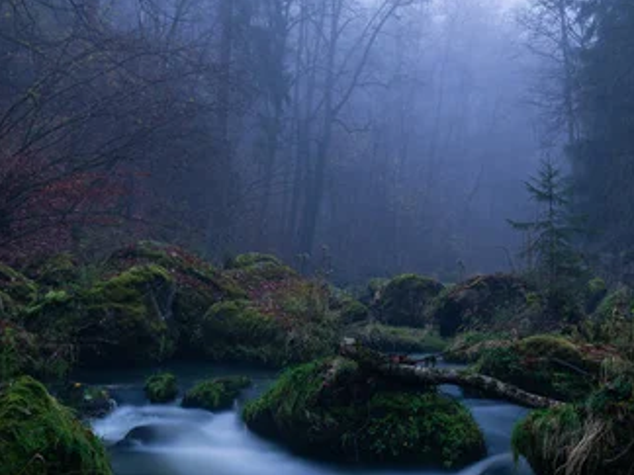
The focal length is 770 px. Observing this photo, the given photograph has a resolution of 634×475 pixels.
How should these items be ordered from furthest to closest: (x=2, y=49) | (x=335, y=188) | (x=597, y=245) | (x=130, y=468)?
1. (x=335, y=188)
2. (x=597, y=245)
3. (x=2, y=49)
4. (x=130, y=468)

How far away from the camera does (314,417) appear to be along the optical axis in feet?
23.4

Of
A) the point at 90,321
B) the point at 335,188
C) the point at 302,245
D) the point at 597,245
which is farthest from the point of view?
the point at 335,188

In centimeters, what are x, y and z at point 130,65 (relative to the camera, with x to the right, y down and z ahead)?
(-401, -371, 1658)

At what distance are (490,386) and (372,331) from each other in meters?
7.44

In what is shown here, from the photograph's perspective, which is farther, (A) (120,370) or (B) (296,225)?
(B) (296,225)

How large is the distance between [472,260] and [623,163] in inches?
785

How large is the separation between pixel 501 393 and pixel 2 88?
14.0 meters

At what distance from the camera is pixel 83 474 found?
5460mm

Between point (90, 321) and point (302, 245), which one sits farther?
point (302, 245)

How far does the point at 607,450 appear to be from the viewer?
463 centimetres

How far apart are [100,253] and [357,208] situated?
23686 millimetres

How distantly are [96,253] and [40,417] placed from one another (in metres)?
10.8

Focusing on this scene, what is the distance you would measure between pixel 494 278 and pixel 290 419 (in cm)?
831

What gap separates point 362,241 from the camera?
38.0 meters

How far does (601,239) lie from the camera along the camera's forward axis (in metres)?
22.4

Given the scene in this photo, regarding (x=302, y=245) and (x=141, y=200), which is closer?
(x=141, y=200)

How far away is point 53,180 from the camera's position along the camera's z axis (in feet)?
43.6

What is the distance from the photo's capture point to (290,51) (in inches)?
1173

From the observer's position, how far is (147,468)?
698 cm

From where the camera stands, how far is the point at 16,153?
1356 centimetres

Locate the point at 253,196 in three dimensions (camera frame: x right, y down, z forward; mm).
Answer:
(-2340, -1536, 28601)

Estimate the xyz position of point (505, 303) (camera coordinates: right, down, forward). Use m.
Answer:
(3.38, 1.18, 13.76)
